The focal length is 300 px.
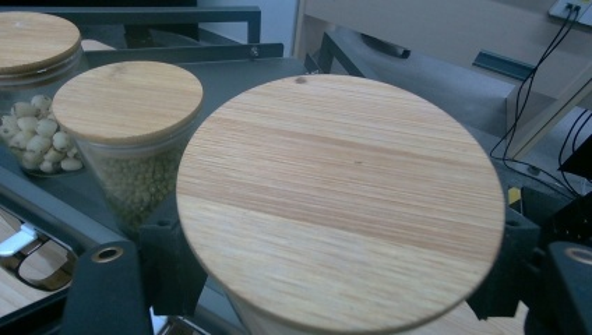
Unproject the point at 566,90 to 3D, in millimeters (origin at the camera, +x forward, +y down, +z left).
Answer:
(1245, -321, -1118)

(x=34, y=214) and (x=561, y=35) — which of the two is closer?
(x=34, y=214)

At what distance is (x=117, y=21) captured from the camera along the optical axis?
26.4 centimetres

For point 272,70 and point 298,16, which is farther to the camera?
point 298,16

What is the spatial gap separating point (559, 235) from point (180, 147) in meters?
1.517

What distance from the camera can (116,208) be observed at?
6.36 inches

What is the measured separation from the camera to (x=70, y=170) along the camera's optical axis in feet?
0.671

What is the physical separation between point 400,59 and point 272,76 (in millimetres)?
1948

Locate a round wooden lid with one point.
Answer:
(341, 196)

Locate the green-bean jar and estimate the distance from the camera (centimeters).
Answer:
(129, 133), 12.4 centimeters

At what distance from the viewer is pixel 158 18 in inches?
10.79

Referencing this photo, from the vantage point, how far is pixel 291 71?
0.329 m

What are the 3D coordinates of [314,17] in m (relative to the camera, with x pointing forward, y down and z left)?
(1.539, -0.764, -0.099)

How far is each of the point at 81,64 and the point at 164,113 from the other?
0.085m

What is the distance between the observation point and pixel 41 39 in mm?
164

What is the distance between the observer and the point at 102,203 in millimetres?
193

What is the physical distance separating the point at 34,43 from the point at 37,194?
8.2 cm

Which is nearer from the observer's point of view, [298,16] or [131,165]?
[131,165]

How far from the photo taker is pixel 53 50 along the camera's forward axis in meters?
0.159
